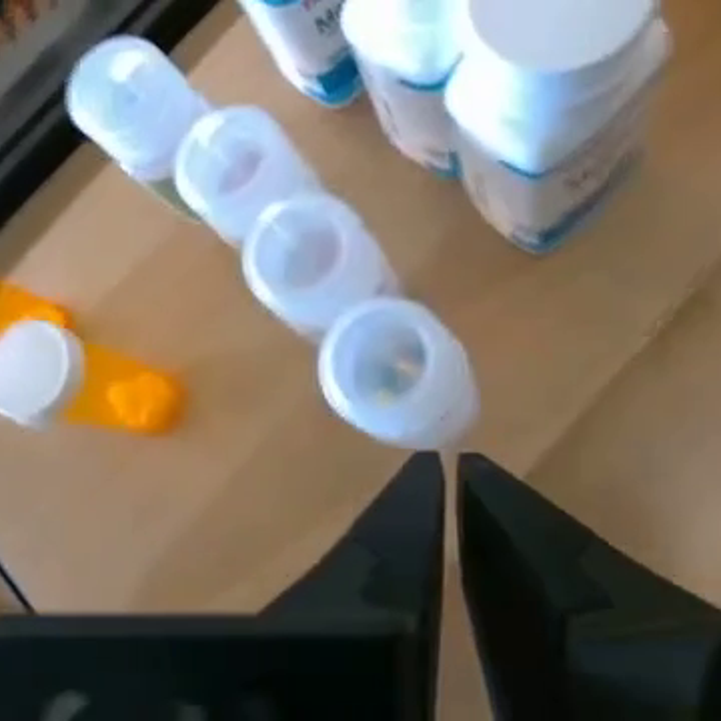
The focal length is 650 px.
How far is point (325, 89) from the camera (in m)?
0.221
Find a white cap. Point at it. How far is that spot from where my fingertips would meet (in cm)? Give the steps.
Where the fingertips would meet: pixel (450, 480), depth ≈ 11.0 cm
White cap: pixel (395, 373), depth ≈ 15.7 cm
Forward = object depth - fingertip depth = 15.7 - 11.0 = 4.7 cm
Right of the fingertips ≈ -0.9 cm
Down from the fingertips ≈ -1.7 cm
Total distance = √(forward² + right² + down²) = √(4.7² + (-0.9)² + (-1.7)²) = 5.1 cm
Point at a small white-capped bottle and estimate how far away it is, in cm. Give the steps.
Position in the image: (315, 263)
Edge pixels: (255, 294), (364, 231)
Apparent size = √((364 - 255)² + (294 - 231)²) = 126 px
Actual size ≈ 3.1 cm
Depth = focal length × actual size / apparent size = 650 × 3.1 / 126 = 16.0 cm
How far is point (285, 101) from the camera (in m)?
0.238
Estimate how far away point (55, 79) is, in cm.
30.3
